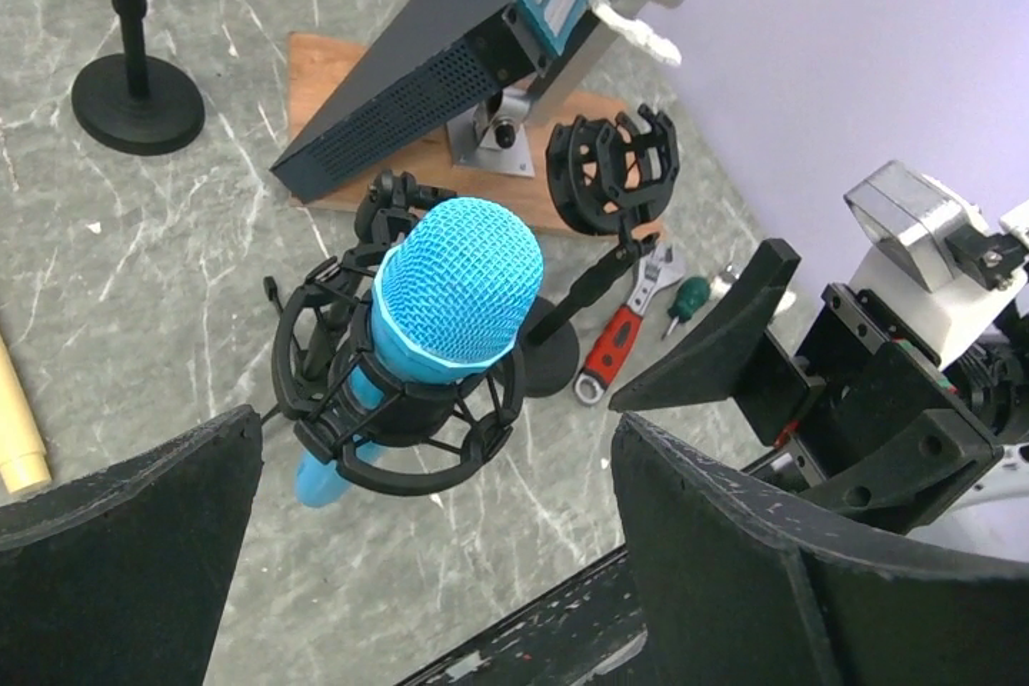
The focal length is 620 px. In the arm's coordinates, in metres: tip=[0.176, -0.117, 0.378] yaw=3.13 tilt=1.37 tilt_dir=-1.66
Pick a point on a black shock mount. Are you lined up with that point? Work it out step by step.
Black shock mount: at (392, 429)
Where the gripper would land if it went straight down: (370, 483)
Offset right in the image ≈ 0.009 m
Offset up in the image ≈ 0.023 m
Image right, in the arm's axes = (cos(yaw), sin(yaw)) = (cos(3.13), sin(3.13)) = (-1.000, 0.012)
Image up, in the arm's axes = (-sin(yaw), cos(yaw)) = (-0.012, -1.000)
Move = offset right × image right + offset up × image up = 0.009 × (-1.000, 0.012) + 0.023 × (-0.012, -1.000) = (-0.009, -0.023) m
Goal = tip + move = (0.176, -0.117) + (-0.009, -0.023) = (0.167, -0.140) m
Distance to move = √((-0.009)² + (-0.023)²) = 0.025 m
Lined up (within 0.02 m)? 0.025 ≥ 0.02, so no
